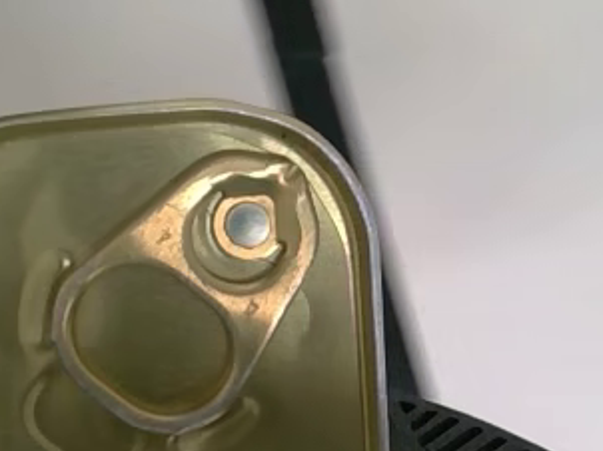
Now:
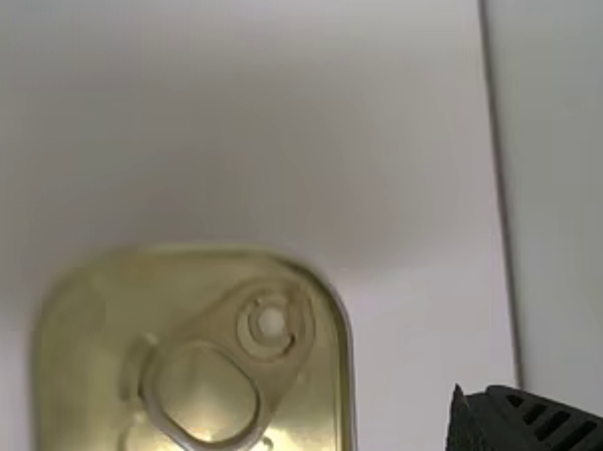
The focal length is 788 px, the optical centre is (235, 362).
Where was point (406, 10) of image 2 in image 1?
out of view
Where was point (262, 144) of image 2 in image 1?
out of view
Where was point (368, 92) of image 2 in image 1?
out of view
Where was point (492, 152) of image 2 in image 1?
out of view
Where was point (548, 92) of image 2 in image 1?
out of view
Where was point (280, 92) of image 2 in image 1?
out of view
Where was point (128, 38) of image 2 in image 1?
out of view
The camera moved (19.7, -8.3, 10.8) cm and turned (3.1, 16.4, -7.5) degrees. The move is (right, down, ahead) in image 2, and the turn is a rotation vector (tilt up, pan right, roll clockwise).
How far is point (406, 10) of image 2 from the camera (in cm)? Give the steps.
In image 1: out of view, so can't triangulate
Depth by eye ≈ 18.7 cm
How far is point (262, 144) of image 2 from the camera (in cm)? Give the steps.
In image 1: out of view, so can't triangulate
Depth by eye ≈ 18.0 cm
